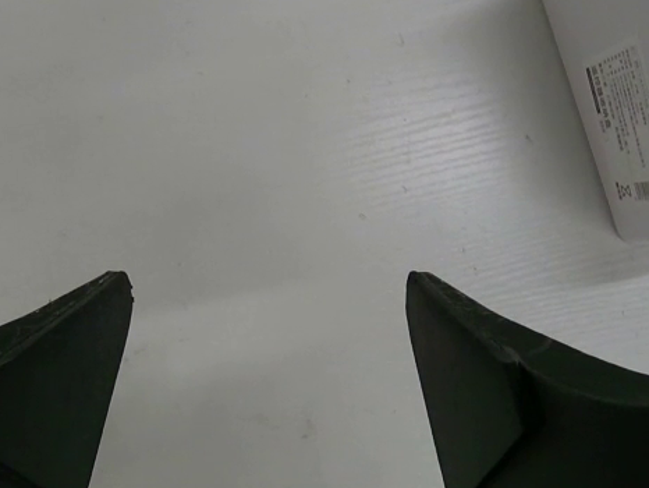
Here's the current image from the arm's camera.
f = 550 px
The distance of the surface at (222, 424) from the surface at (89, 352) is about 16 cm.
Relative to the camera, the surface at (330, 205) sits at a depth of 27 cm.
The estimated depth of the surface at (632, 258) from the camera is 27 cm.
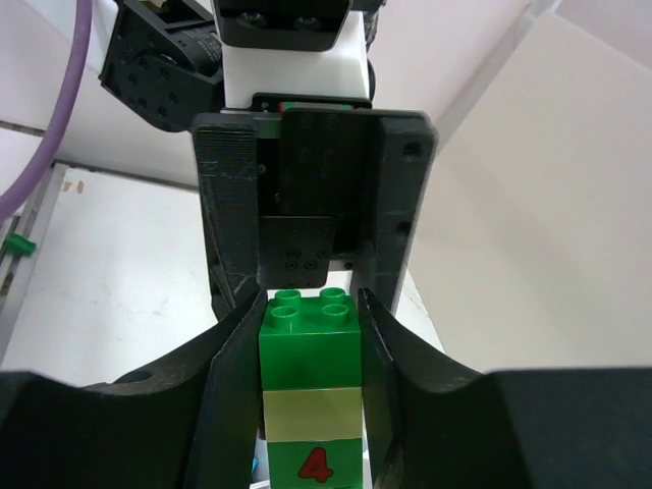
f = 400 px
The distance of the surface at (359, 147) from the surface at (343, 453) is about 12 cm.
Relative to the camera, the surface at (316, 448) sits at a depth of 13 cm.
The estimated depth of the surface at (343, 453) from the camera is 14 cm.
